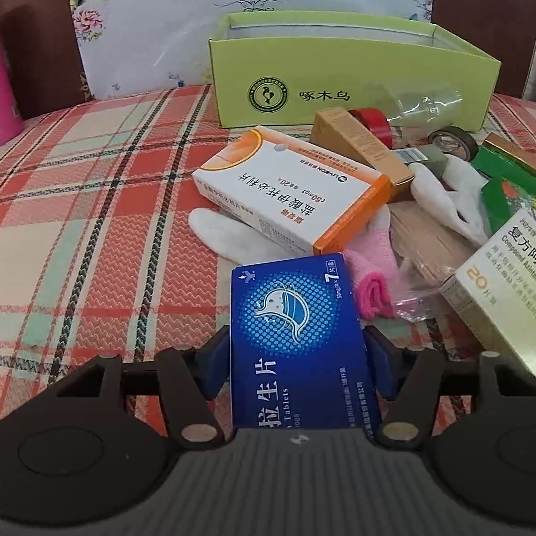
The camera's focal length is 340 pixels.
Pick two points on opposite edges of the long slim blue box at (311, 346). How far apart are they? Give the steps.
Physical size: about 5.3 cm
Edge pixels: (230, 351), (364, 344)
Apparent size = sqrt((364 - 230)^2 + (351 - 344)^2) = 134 px
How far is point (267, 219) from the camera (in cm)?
18.4
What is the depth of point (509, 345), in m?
0.125
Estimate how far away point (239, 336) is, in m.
0.133
